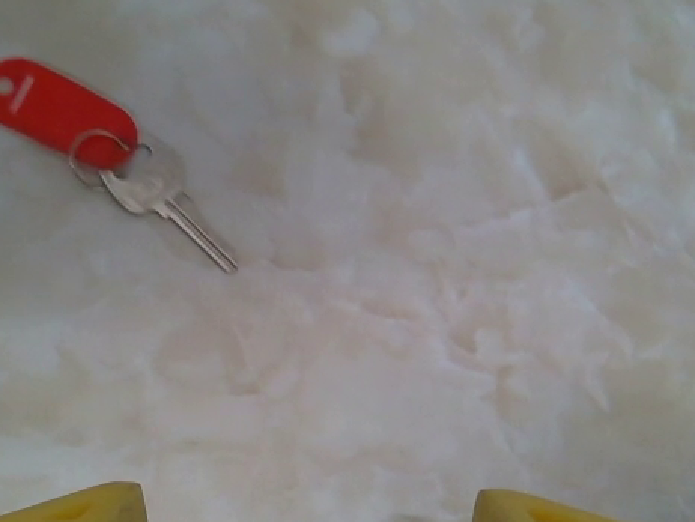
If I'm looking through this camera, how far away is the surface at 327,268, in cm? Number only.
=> 21.1
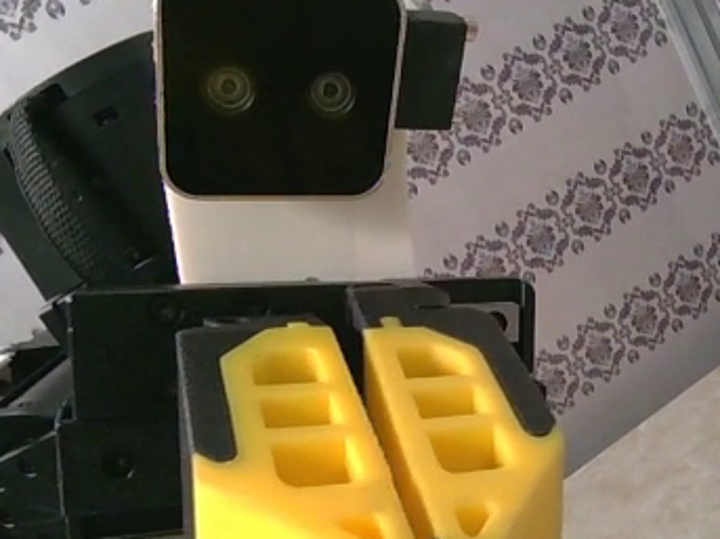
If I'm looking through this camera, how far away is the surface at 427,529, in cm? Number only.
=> 10.6
